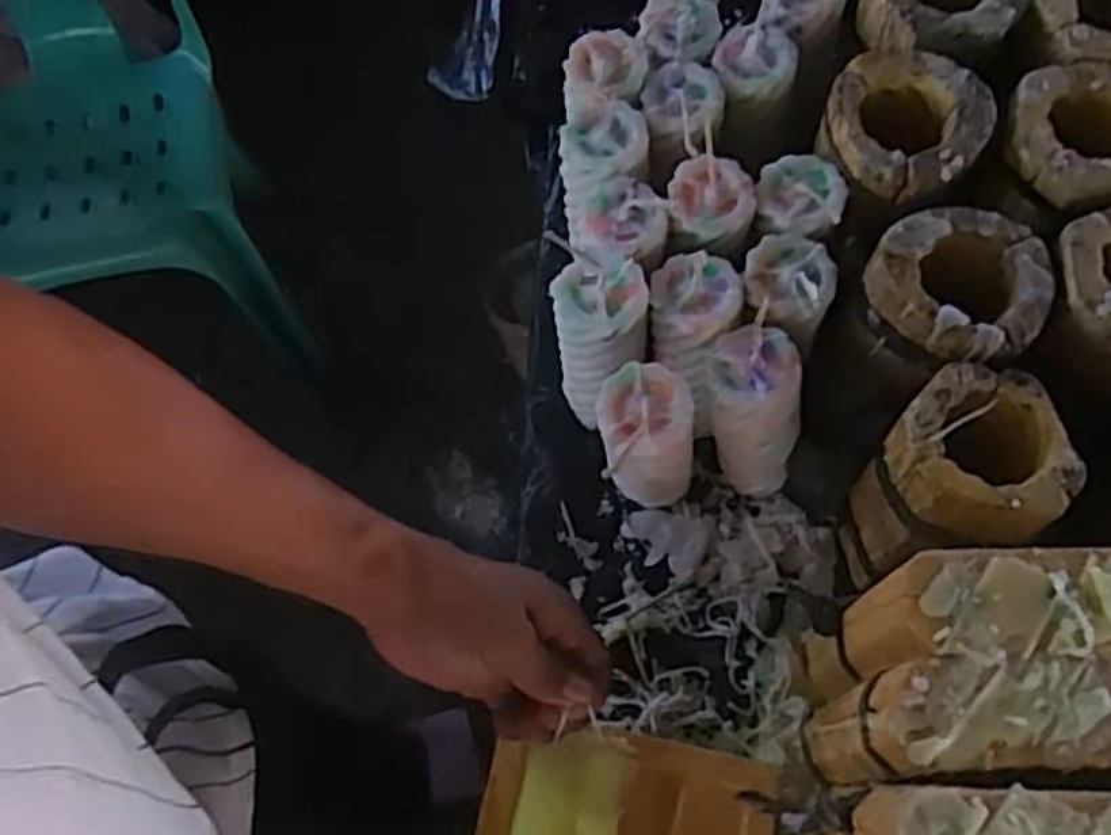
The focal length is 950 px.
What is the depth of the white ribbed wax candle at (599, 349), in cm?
59.1
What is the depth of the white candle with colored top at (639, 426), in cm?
57.3
